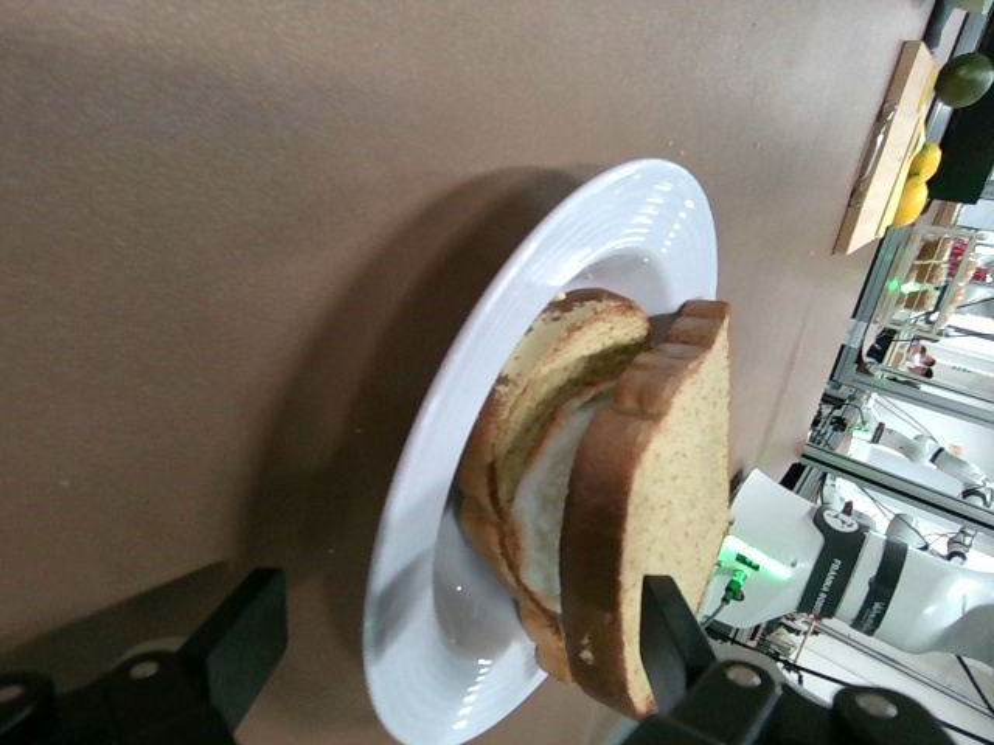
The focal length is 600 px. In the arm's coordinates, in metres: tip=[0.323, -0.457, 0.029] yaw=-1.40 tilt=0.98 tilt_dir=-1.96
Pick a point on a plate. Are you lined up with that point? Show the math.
Plate: at (446, 647)
Where the gripper would land if lowered straight down: (428, 583)
Error right in the picture ~ 0.006 m
Error up in the picture ~ -0.040 m
Picture right, in the arm's axes = (cos(yaw), sin(yaw)) = (cos(-1.40), sin(-1.40)) = (0.170, -0.985)
Picture up, in the arm's axes = (-sin(yaw), cos(yaw)) = (0.985, 0.170)
Move = error right * picture right + error up * picture up = 0.006 * (0.170, -0.985) + (-0.040) * (0.985, 0.170) = (-0.038, -0.013) m
New position = tip + move = (0.323, -0.457) + (-0.038, -0.013) = (0.285, -0.470) m
Length of the move = sqrt((-0.038)**2 + (-0.013)**2) = 0.040 m
Lined up (within 0.02 m)? 0.040 >= 0.02, so no
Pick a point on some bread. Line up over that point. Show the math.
Bread: at (646, 503)
Where the gripper would land if lowered straight down: (428, 583)
Error right in the picture ~ 0.052 m
Error up in the picture ~ 0.014 m
Picture right, in the arm's axes = (cos(yaw), sin(yaw)) = (cos(-1.40), sin(-1.40)) = (0.170, -0.985)
Picture up, in the arm's axes = (-sin(yaw), cos(yaw)) = (0.985, 0.170)
Move = error right * picture right + error up * picture up = 0.052 * (0.170, -0.985) + 0.014 * (0.985, 0.170) = (0.023, -0.049) m
New position = tip + move = (0.323, -0.457) + (0.023, -0.049) = (0.346, -0.506) m
Length of the move = sqrt(0.023**2 + (-0.049)**2) = 0.054 m
Already lined up (within 0.02 m)? 0.054 >= 0.02, so no
